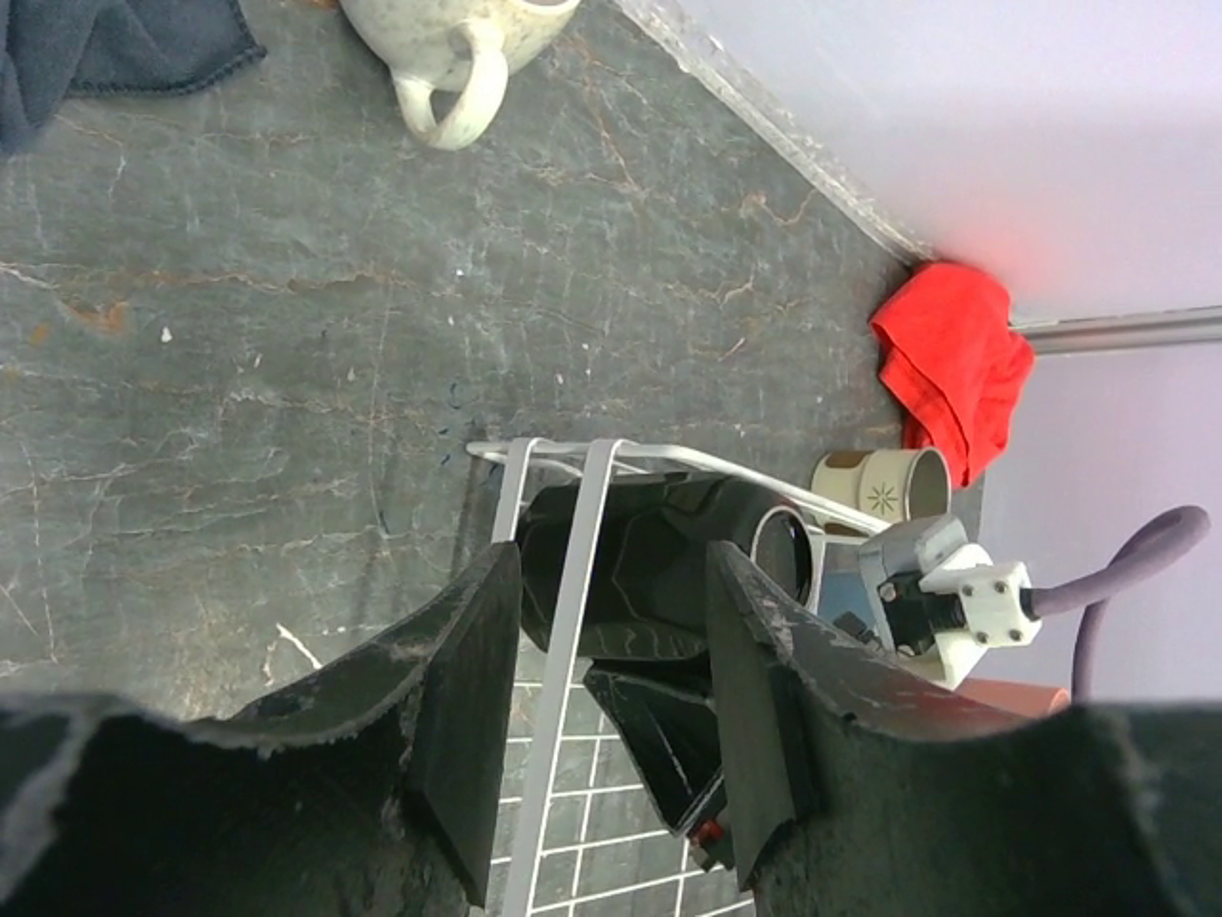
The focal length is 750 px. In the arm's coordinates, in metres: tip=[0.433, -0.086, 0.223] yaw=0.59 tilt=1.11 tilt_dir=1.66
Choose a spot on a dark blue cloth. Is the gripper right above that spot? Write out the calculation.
Dark blue cloth: at (115, 48)
Where the gripper would land: (254, 517)
Error right in the picture ≈ -0.053 m
Error up in the picture ≈ 0.164 m
Picture right, in the arm's axes = (cos(yaw), sin(yaw)) = (cos(0.59), sin(0.59)) = (0.831, 0.556)
Picture up, in the arm's axes = (-sin(yaw), cos(yaw)) = (-0.556, 0.831)
Move = error right × picture right + error up × picture up = -0.053 × (0.831, 0.556) + 0.164 × (-0.556, 0.831) = (-0.135, 0.107) m
Goal = tip + move = (0.433, -0.086) + (-0.135, 0.107) = (0.298, 0.021) m
Length of the move = √((-0.135)² + 0.107²) = 0.172 m
Lined up (within 0.02 m)? 0.172 ≥ 0.02, so no
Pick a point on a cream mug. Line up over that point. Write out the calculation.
Cream mug: at (449, 48)
Where the gripper would land: (254, 517)
Error right in the picture ≈ 0.051 m
Error up in the picture ≈ 0.185 m
Picture right, in the arm's axes = (cos(yaw), sin(yaw)) = (cos(0.59), sin(0.59)) = (0.831, 0.556)
Picture up, in the arm's axes = (-sin(yaw), cos(yaw)) = (-0.556, 0.831)
Move = error right × picture right + error up × picture up = 0.051 × (0.831, 0.556) + 0.185 × (-0.556, 0.831) = (-0.060, 0.182) m
Goal = tip + move = (0.433, -0.086) + (-0.060, 0.182) = (0.373, 0.096) m
Length of the move = √((-0.060)² + 0.182²) = 0.192 m
Already lined up (within 0.02 m)? 0.192 ≥ 0.02, so no
